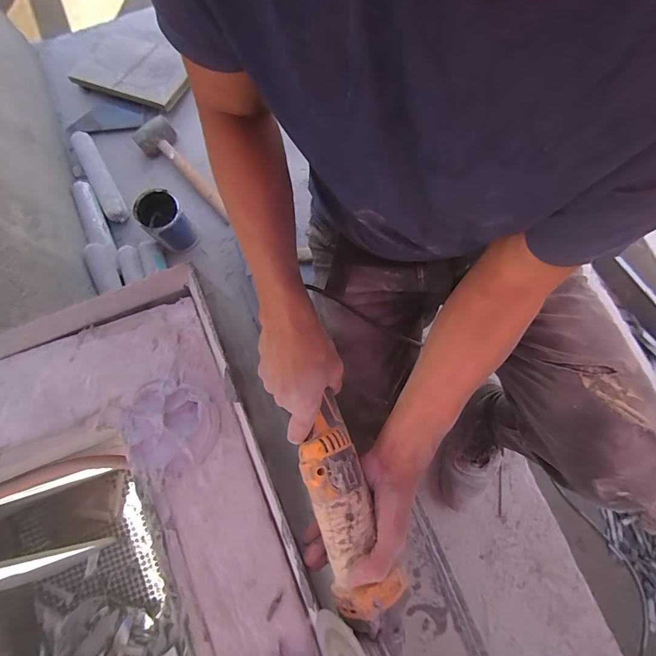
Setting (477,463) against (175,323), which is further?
(477,463)

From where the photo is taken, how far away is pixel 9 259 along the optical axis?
598 millimetres

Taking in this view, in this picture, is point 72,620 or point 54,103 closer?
point 54,103

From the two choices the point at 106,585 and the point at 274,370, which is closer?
the point at 274,370

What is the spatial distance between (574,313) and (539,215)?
163 mm

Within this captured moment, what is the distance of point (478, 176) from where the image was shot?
9.87 inches

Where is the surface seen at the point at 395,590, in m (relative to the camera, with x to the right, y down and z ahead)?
(0.069, 0.267, 0.351)

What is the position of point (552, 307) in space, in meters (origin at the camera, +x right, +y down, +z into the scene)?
(0.248, -0.023, 0.378)

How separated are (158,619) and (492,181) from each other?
6.232ft

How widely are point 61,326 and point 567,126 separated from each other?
21.97 inches

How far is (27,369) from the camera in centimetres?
45.7

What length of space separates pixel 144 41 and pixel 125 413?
3.763 feet

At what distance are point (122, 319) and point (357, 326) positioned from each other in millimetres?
317

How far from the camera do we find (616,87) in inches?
6.56

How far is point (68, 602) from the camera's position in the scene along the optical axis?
1.434 m

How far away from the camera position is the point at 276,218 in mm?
358

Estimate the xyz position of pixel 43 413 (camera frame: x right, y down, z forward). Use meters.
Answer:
(-0.351, 0.106, 0.442)

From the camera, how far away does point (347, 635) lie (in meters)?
0.338

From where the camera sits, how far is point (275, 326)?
368 mm

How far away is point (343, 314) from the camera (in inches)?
20.28

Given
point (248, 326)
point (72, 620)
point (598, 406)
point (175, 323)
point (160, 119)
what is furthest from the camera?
point (72, 620)

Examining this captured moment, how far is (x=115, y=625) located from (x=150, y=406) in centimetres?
155.5

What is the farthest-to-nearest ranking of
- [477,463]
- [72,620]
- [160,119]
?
[72,620]
[160,119]
[477,463]
